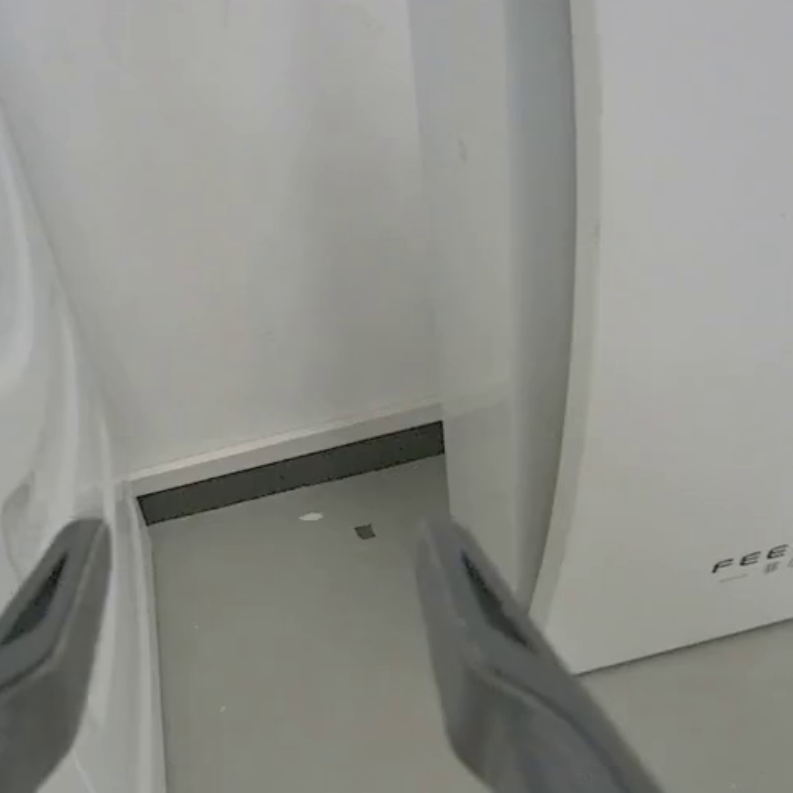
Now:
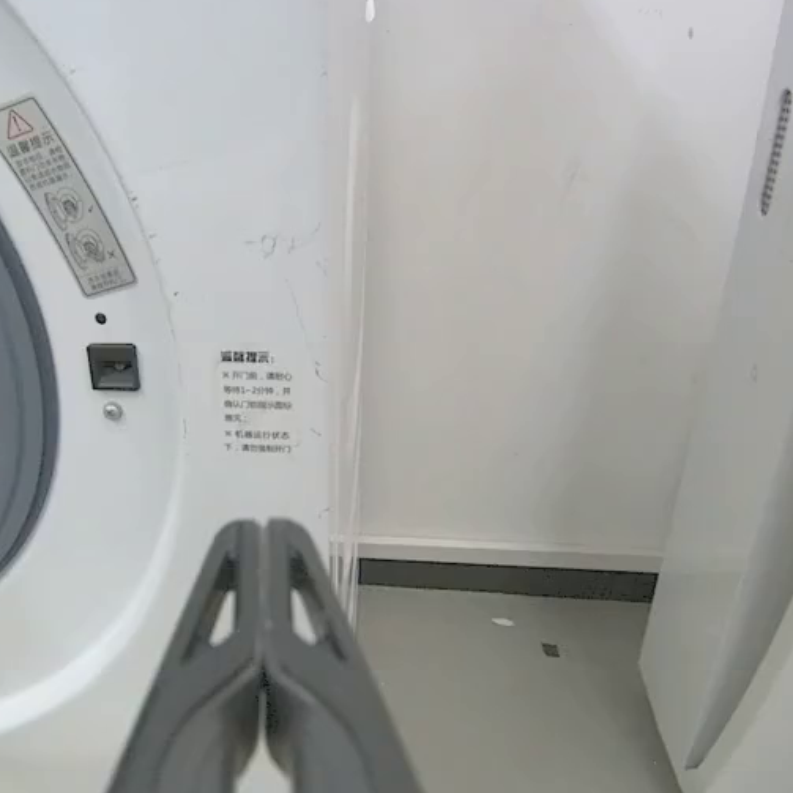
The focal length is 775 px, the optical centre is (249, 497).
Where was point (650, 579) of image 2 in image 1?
[438, 428]
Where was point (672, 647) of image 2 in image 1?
[474, 495]
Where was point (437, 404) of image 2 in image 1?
[163, 298]
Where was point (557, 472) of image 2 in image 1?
[317, 339]
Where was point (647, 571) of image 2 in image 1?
[435, 421]
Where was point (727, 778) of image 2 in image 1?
[557, 617]
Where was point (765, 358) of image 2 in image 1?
[466, 126]
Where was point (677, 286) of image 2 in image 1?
[377, 91]
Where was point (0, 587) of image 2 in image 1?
out of view
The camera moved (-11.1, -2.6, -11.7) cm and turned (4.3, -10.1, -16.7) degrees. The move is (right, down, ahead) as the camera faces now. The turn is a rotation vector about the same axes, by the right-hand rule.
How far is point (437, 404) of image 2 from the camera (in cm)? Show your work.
Same point in image 1: (163, 298)
Lens distortion: small
Corrected for the turn = (163, 298) rotated by (-4.3, 10.1, 16.7) degrees = (350, 362)
Parallax in x = 350 - 437 = -87 px
Pixels from centre = 350 - 249 = 101 px
Depth = (focal length × move right - pixels from centre × move ahead) / parallax = (775 × (-11.1) - 101 × (-11.7)) / (-87) = (-8602.5 - (-1181.7)) / (-87) = -7420.8 / (-87) = 85.3 cm
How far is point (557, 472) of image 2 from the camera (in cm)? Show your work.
Same point in image 1: (317, 339)
Lens distortion: small
Corrected for the turn = (317, 339) rotated by (-4.3, 10.1, 16.7) degrees = (491, 440)
Parallax in x = 491 - 557 = -66 px
Pixels from centre = 491 - 249 = 242 px
Depth = (focal length × move right - pixels from centre × move ahead) / parallax = (775 × (-11.1) - 242 × (-11.7)) / (-66) = (-8602.5 - (-2831.4)) / (-66) = -5771.1 / (-66) = 87.4 cm
